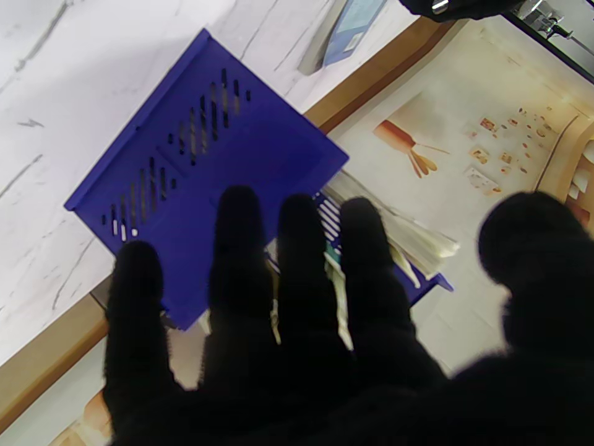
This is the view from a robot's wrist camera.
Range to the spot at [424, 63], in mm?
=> 652 mm
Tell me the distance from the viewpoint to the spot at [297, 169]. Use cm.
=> 21.4 cm
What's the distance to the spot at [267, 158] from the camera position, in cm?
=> 21.5 cm
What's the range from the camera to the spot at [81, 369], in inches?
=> 17.5 in
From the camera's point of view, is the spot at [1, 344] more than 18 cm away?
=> Yes
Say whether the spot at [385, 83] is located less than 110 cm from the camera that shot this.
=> Yes
